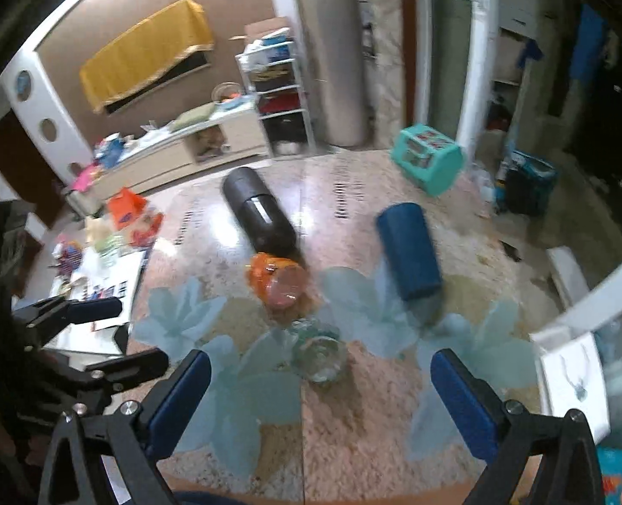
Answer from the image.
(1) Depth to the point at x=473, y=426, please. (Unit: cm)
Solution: ~6.4 centimeters
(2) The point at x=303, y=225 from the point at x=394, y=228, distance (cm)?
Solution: ~16.6 centimeters
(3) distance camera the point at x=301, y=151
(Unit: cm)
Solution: ~184.1 centimeters
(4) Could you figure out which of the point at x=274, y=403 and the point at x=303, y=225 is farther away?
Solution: The point at x=303, y=225
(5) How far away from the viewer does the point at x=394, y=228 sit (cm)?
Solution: ~32.9 centimeters
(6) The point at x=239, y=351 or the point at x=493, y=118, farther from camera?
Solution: The point at x=493, y=118
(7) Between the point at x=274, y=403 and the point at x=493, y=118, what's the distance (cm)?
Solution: ~216.0 centimeters
